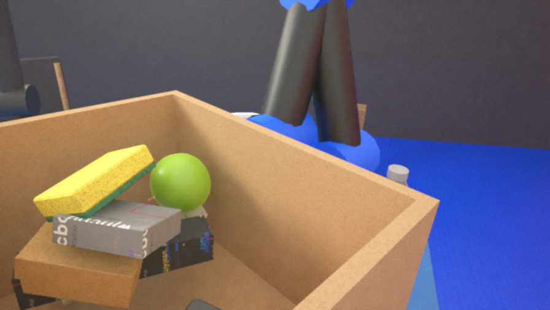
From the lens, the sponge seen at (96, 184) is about 32.5 cm away.
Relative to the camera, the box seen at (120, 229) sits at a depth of 30.5 cm.
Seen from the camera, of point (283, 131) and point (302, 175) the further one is point (283, 131).
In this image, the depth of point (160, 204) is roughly 44.3 cm.
